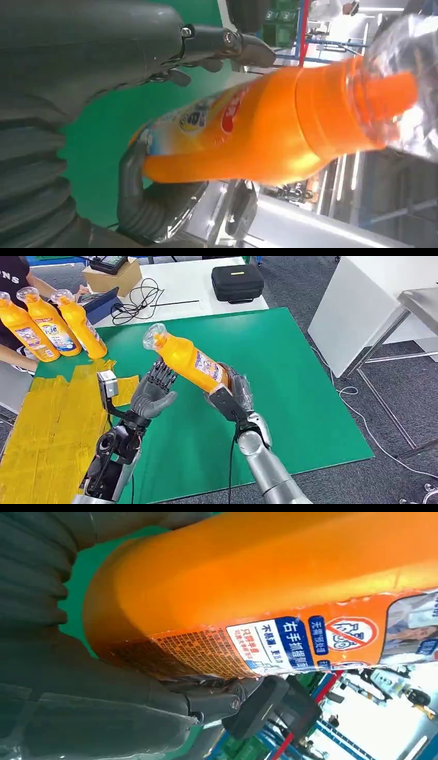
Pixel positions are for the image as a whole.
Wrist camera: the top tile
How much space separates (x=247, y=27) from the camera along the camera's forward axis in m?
0.81

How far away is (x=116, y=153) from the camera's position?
425 millimetres

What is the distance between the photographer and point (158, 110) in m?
0.52

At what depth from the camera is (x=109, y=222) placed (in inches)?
17.40

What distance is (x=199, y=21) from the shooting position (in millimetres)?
619
